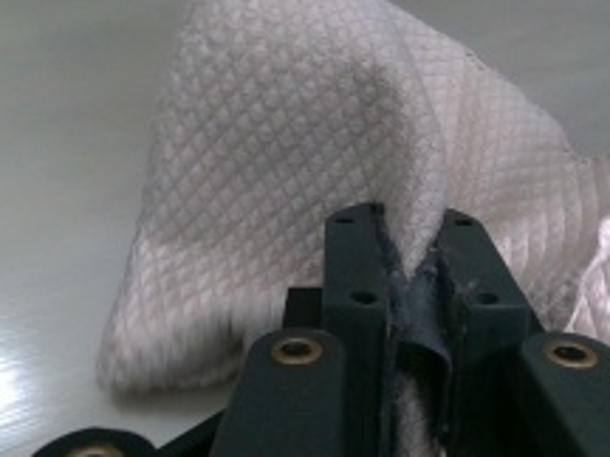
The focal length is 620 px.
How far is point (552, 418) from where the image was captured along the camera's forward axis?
61mm

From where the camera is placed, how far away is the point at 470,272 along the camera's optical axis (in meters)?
0.08

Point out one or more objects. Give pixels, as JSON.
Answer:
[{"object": "crumpled white embossed paper towel", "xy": [314, 156]}]

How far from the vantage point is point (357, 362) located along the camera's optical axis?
7.8 cm

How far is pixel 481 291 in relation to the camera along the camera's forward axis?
0.08 m

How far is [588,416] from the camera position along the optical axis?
0.195 ft

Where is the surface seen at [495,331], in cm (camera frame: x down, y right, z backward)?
(1.3, 2.4, -7.4)

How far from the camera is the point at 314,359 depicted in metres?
0.07

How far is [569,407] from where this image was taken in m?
0.06

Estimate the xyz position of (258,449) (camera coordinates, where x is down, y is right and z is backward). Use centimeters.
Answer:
(2.1, -0.4, -5.7)

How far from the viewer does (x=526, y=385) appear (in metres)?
0.07
